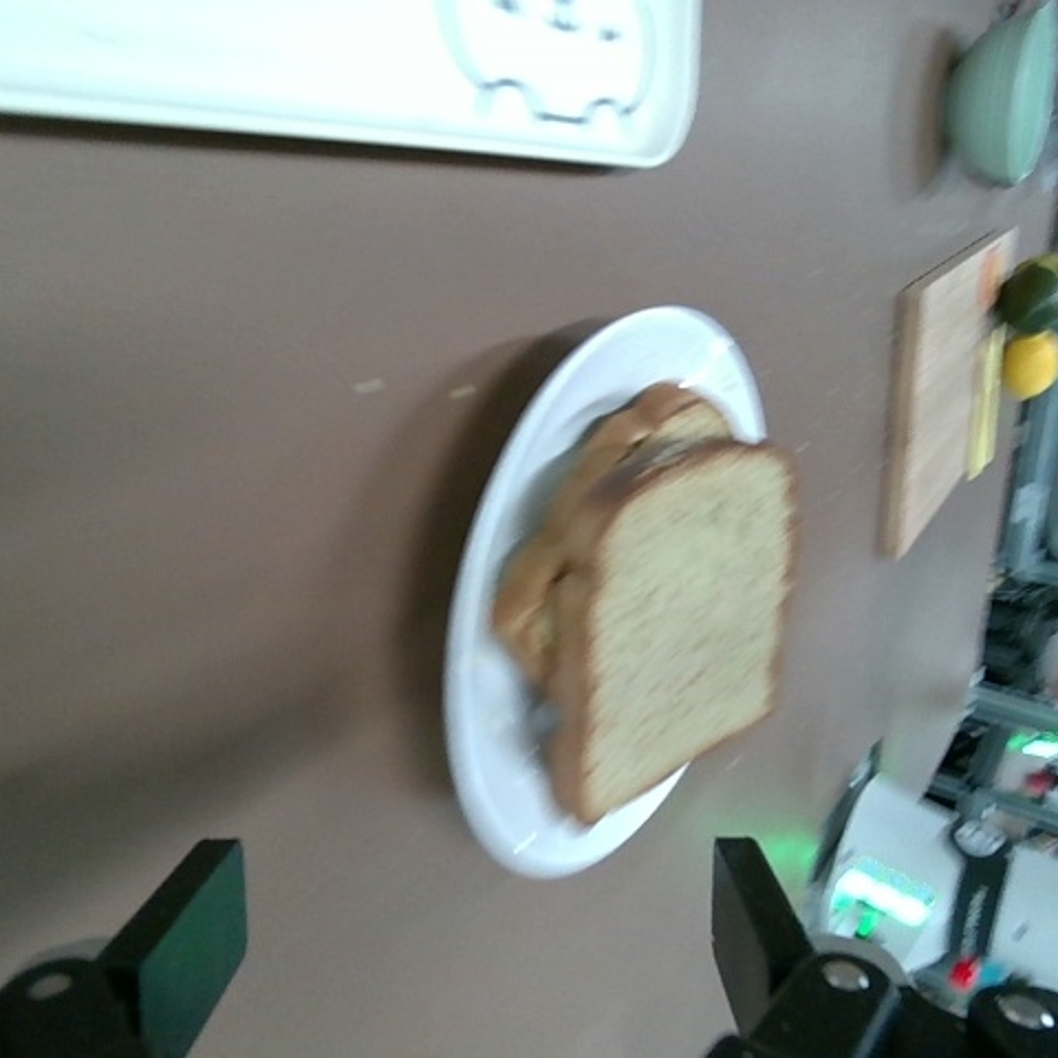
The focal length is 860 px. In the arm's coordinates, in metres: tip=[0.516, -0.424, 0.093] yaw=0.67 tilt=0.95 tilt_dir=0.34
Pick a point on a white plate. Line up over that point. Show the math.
White plate: at (651, 347)
Going straight down, the gripper lands at: (191, 707)
Error right in the image ≈ 0.184 m
Error up in the image ≈ 0.071 m
Image right, in the arm's axes = (cos(yaw), sin(yaw)) = (cos(0.67), sin(0.67)) = (0.784, 0.621)
Image up, in the arm's axes = (-sin(yaw), cos(yaw)) = (-0.621, 0.784)
Move = error right * image right + error up * image up = 0.184 * (0.784, 0.621) + 0.071 * (-0.621, 0.784) = (0.100, 0.170) m
Target = tip + move = (0.516, -0.424) + (0.100, 0.170) = (0.616, -0.254) m
Length of the move = sqrt(0.100^2 + 0.170^2) = 0.197 m
Lined up already (within 0.02 m)? 0.197 >= 0.02, so no
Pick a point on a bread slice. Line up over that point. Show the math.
Bread slice: at (682, 541)
Going straight down, the gripper lands at: (191, 707)
Error right in the image ≈ 0.150 m
Error up in the image ≈ 0.012 m
Image right, in the arm's axes = (cos(yaw), sin(yaw)) = (cos(0.67), sin(0.67)) = (0.784, 0.621)
Image up, in the arm's axes = (-sin(yaw), cos(yaw)) = (-0.621, 0.784)
Move = error right * image right + error up * image up = 0.150 * (0.784, 0.621) + 0.012 * (-0.621, 0.784) = (0.110, 0.103) m
Target = tip + move = (0.516, -0.424) + (0.110, 0.103) = (0.626, -0.321) m
Length of the move = sqrt(0.110^2 + 0.103^2) = 0.151 m
Lined up already (within 0.02 m)? 0.151 >= 0.02, so no
